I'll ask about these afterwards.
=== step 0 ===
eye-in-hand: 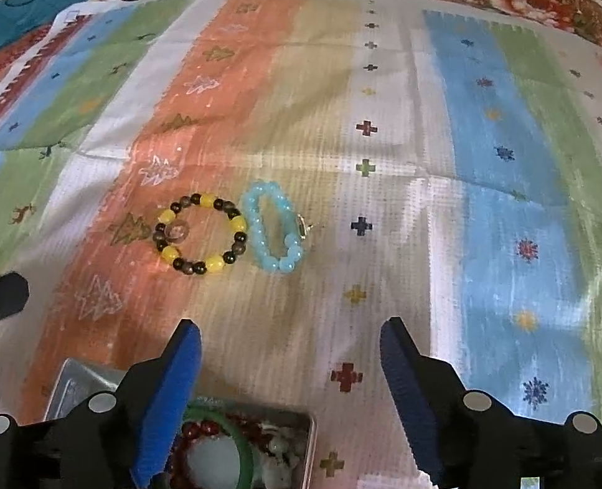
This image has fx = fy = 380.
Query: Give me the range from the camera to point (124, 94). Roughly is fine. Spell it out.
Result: Forty centimetres.
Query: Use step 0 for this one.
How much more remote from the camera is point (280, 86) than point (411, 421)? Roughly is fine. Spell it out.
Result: Thirty-one centimetres.
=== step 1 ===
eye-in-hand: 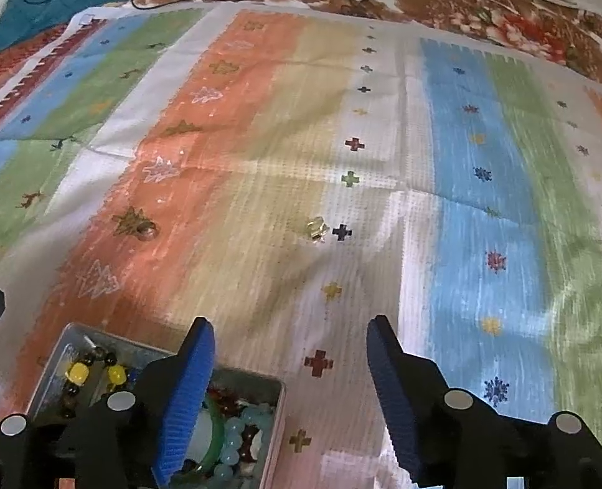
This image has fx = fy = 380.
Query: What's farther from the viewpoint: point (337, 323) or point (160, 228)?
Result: Point (160, 228).
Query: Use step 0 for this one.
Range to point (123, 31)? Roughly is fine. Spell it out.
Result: Fifty centimetres.
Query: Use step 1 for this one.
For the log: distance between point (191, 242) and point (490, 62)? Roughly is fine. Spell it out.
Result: Fifty-six centimetres.
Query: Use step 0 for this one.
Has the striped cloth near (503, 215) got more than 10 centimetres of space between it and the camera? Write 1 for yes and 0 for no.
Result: 1
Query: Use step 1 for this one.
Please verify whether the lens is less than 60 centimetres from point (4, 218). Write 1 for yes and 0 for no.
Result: 1
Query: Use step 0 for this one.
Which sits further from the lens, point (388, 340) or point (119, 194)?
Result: Point (119, 194).
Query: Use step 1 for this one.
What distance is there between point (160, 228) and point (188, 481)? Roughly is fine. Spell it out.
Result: Twenty-one centimetres.
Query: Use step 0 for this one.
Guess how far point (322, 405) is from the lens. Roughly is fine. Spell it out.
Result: Twenty-three centimetres.
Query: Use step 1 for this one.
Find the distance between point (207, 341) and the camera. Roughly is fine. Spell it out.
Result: Eleven centimetres.
